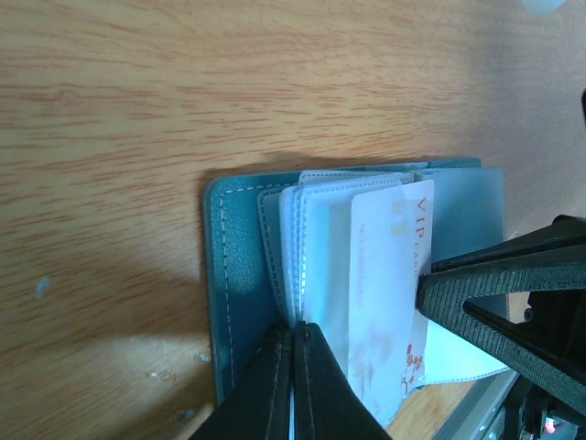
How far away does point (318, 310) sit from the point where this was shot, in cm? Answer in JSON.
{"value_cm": 9.7}

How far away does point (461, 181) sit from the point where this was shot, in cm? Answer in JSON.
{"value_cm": 15.1}

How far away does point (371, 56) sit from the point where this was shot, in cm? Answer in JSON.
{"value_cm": 11.7}

